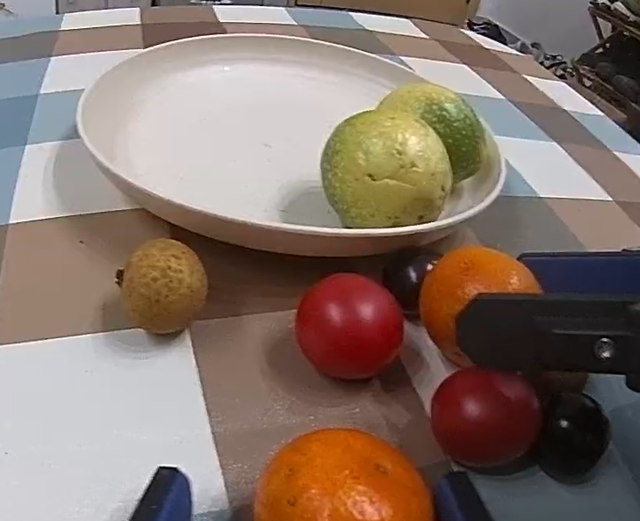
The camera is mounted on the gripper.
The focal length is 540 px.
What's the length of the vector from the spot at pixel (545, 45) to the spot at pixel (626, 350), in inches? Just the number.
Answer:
106.1
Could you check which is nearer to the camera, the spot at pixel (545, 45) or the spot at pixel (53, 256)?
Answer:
spot at pixel (53, 256)
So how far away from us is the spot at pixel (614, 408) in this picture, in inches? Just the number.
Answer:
8.1
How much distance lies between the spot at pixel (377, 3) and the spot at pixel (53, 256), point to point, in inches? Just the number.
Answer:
106.5
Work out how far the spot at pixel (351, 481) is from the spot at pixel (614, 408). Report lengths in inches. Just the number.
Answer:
5.7
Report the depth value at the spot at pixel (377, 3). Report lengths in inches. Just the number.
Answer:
100.3
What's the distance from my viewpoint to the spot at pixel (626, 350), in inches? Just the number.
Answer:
4.7
